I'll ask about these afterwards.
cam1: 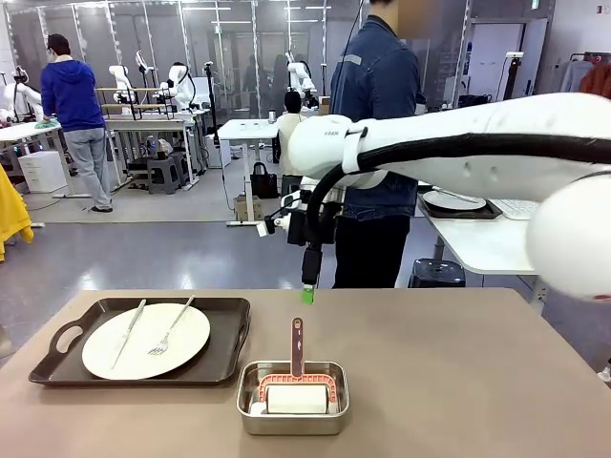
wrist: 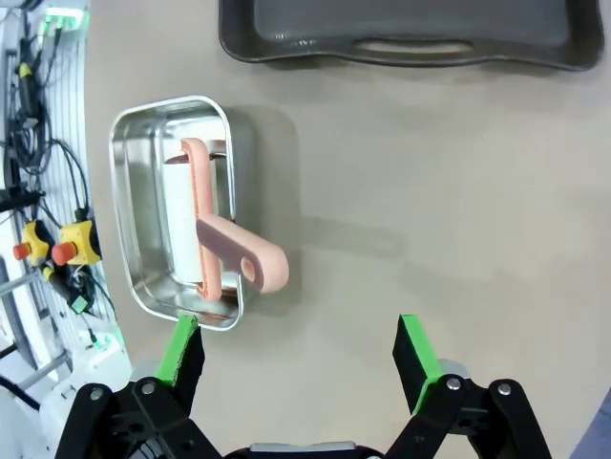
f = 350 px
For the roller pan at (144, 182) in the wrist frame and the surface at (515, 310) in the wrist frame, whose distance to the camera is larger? roller pan at (144, 182) in the wrist frame
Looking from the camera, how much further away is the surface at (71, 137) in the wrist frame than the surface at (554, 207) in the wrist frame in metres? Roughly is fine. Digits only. 0.34
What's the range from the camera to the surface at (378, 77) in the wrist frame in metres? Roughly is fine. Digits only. 0.23
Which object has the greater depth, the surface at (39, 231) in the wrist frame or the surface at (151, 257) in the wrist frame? surface at (39, 231) in the wrist frame
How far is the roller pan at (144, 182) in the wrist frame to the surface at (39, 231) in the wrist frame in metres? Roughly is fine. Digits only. 0.59
